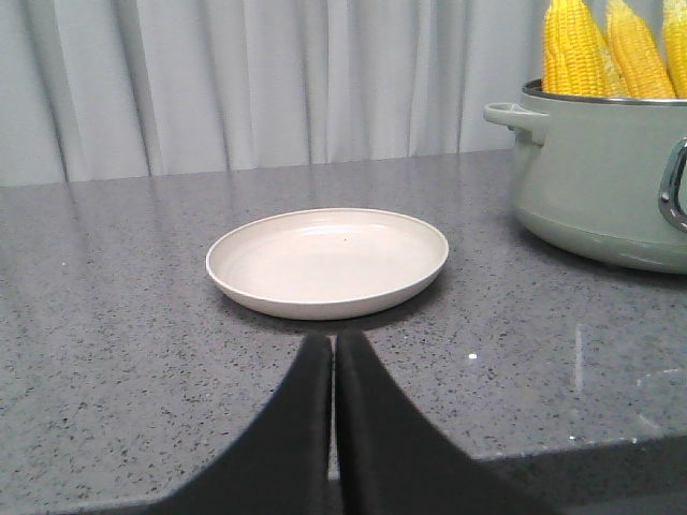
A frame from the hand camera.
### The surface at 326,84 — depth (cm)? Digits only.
81.9

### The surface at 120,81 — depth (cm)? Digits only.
77.8

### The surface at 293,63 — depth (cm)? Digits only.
79.9

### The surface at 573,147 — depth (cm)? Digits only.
40.3

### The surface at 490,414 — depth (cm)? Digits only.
28.6

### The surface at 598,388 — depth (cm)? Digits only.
29.7

